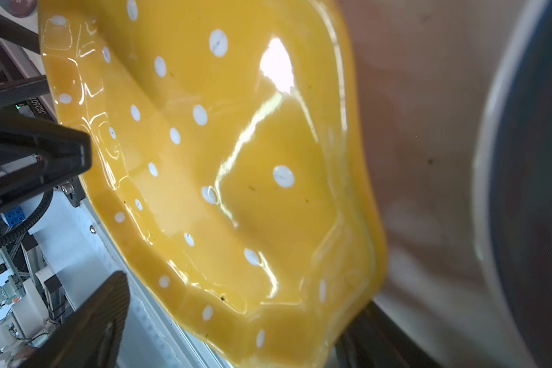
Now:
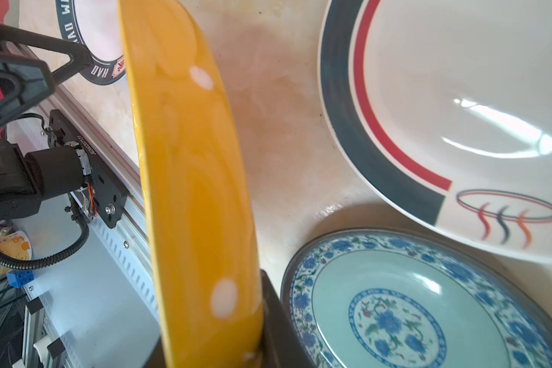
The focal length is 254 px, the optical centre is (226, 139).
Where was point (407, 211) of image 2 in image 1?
out of view
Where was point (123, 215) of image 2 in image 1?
[86, 196]
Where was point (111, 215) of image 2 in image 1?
[72, 194]
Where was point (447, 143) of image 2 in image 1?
out of view
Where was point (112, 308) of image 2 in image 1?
[91, 276]
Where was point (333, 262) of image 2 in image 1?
out of view
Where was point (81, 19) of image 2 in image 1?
out of view
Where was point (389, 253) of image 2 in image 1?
out of view
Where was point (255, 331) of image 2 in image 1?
moved
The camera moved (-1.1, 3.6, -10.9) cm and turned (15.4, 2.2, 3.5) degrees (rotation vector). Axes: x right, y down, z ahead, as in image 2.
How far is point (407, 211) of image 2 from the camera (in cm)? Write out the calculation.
Same point in image 1: out of view, so can't triangulate
Estimated depth ≈ 14.3 cm
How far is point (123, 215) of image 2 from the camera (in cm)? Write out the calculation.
Same point in image 1: (86, 196)
Lens distortion: small
Corrected for the turn = (86, 196) rotated by (-15.4, -2.2, -3.5) degrees = (63, 287)
Parallax in y = 287 − 215 = 72 px
Pixels from centre = 287 − 139 = 148 px
Depth = (focal length × move down − pixels from centre × move ahead) / parallax = (254 × 3.6 − 148 × (-10.9)) / 72 = (914.4 − (-1613.2)) / 72 = 2527.6 / 72 = 35.1 cm
